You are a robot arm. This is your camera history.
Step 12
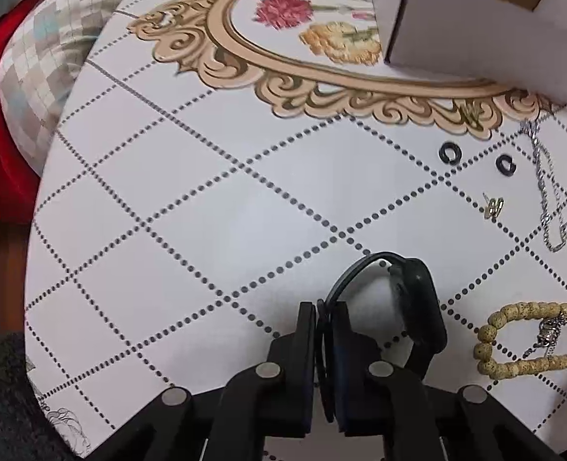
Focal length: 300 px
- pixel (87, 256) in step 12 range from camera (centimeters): 15.3
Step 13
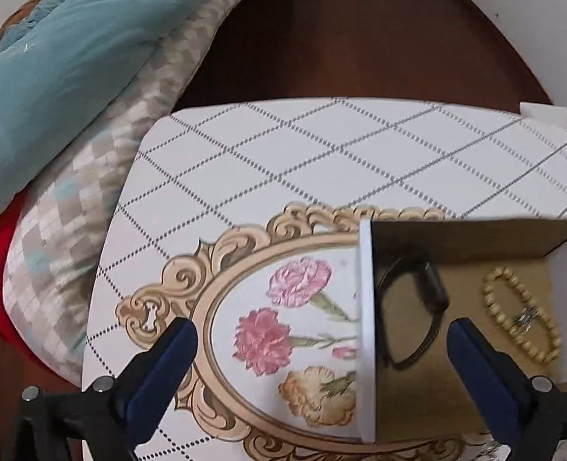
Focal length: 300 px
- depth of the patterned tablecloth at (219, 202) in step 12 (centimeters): 15.2
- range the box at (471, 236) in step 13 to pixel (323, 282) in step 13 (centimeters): 10.9
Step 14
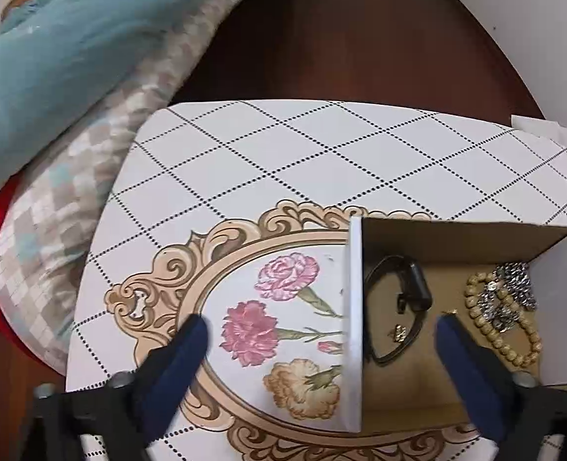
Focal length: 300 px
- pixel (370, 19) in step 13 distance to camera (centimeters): 114.9
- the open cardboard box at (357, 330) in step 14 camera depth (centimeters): 13.9
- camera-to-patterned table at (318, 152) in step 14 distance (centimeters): 27.7
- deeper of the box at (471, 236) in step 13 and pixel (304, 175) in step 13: pixel (304, 175) in step 13
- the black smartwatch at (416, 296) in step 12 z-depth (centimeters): 10.0
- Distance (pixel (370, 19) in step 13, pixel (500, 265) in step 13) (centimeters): 143.0
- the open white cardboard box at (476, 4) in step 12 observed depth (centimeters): 9.9
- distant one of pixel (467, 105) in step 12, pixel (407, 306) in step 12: pixel (467, 105) in step 12
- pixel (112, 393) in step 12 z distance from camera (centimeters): 13.6
